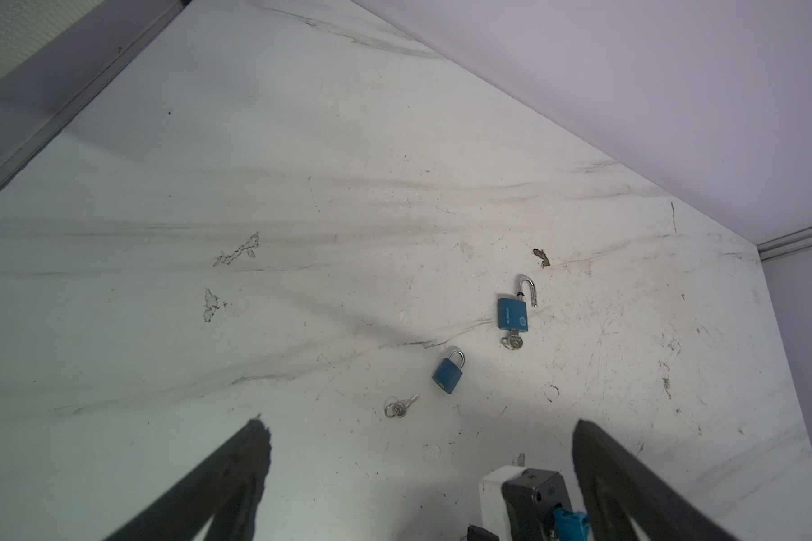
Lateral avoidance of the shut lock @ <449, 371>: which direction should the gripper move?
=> Left.
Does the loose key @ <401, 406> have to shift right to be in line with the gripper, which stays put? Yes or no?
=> Yes.
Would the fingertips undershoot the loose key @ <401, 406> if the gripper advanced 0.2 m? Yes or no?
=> No.
